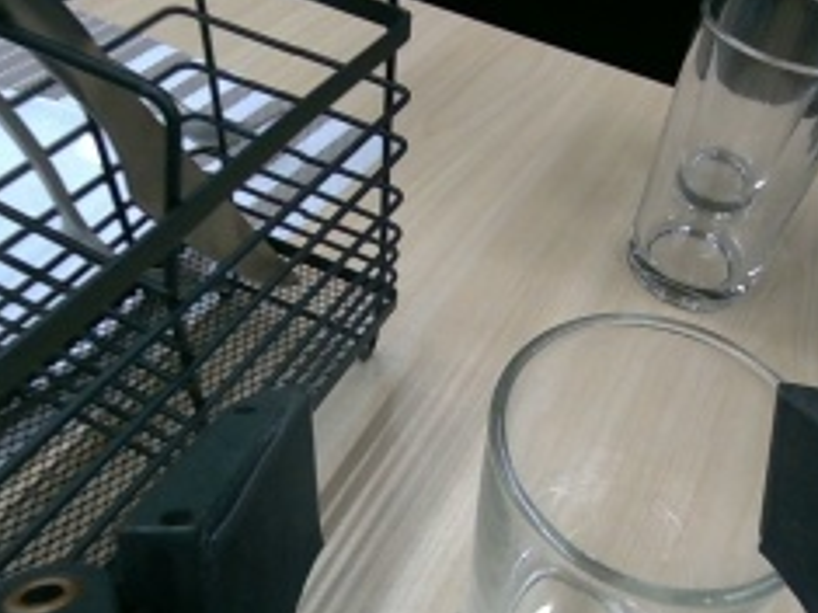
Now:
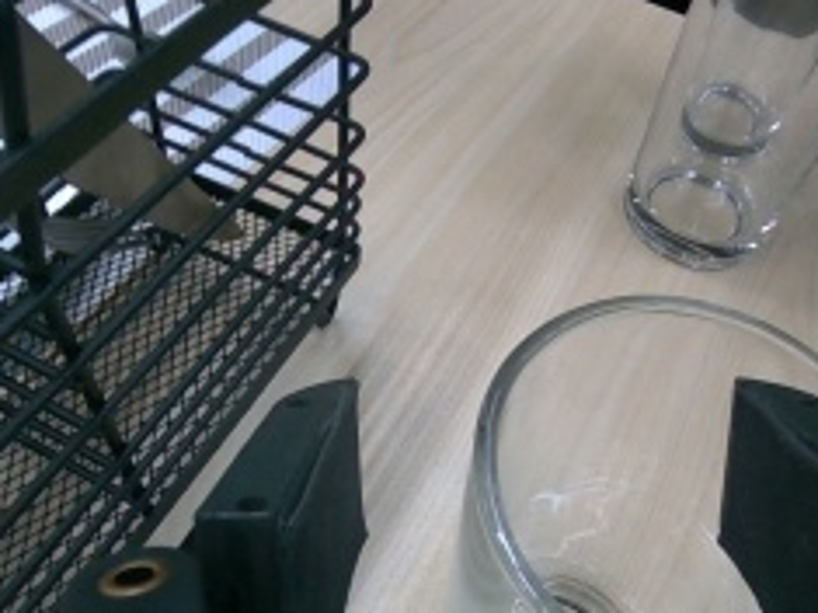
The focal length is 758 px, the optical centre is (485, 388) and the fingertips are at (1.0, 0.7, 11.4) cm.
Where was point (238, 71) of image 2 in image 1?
[309, 152]
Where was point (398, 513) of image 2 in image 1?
[429, 516]
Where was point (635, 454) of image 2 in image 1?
[635, 462]
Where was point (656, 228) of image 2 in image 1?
[656, 276]
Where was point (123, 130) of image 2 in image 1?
[226, 203]
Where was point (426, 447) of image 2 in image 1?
[452, 461]
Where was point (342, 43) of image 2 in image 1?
[386, 126]
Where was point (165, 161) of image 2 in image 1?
[247, 227]
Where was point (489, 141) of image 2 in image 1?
[507, 202]
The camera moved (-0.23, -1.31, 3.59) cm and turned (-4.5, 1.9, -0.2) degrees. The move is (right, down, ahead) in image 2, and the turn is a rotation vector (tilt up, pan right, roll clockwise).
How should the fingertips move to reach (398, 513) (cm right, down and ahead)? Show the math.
Match in image 1: (429, 516)
Lens distortion: small
With the camera's turn undone = (429, 516) rotated by (4.5, -1.9, 0.2) degrees = (404, 455)
Parallax in y = 455 - 513 = -58 px
Pixels from centre = 455 - 388 = 67 px
Depth = (focal length × move down - pixels from centre × move ahead) / parallax = (758 × (-1.31) - 67 × 3.59) / (-58) = (-992.98 - 240.53) / (-58) = -1233.51 / (-58) = 21.3 cm
Right of the camera = (x - centre x) × depth / focal length = (398 - 485) × 21.3 / 758 = -2.4 cm
Down from the camera = (y - centre y) × depth / focal length = (513 - 388) × 21.3 / 758 = 3.5 cm
Offset = (right, down, depth) - fingertips = (-2.4, 3.5, 21.3) - (1.0, 0.7, 11.4) = (-3.4, 2.8, 9.9) cm
Between the fingers? no
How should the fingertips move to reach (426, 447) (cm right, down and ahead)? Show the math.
Match in image 1: (452, 461)
Lens distortion: small
With the camera's turn undone = (452, 461) rotated by (4.5, -1.9, 0.2) degrees = (427, 401)
Parallax in y = 401 - 447 = -46 px
Pixels from centre = 401 - 388 = 13 px
Depth = (focal length × move down - pixels from centre × move ahead) / parallax = (758 × (-1.31) - 13 × 3.59) / (-46) = (-992.98 - 46.67) / (-46) = -1039.65 / (-46) = 22.6 cm
Right of the camera = (x - centre x) × depth / focal length = (426 - 485) × 22.6 / 758 = -1.8 cm
Down from the camera = (y - centre y) × depth / focal length = (447 - 388) × 22.6 / 758 = 1.8 cm
Offset = (right, down, depth) - fingertips = (-1.8, 1.8, 22.6) - (1.0, 0.7, 11.4) = (-2.8, 1.1, 11.2) cm
Between the fingers? no
